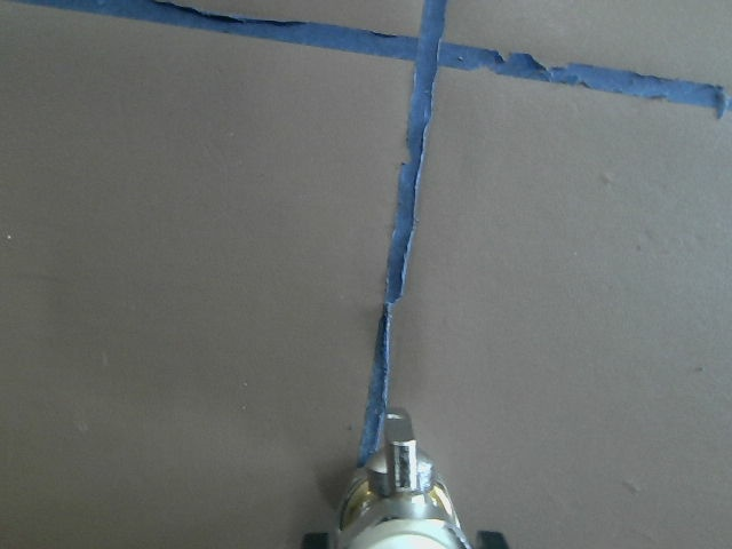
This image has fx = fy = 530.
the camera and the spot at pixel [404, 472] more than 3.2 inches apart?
yes
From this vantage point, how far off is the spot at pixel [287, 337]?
8 inches
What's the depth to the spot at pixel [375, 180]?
9 inches
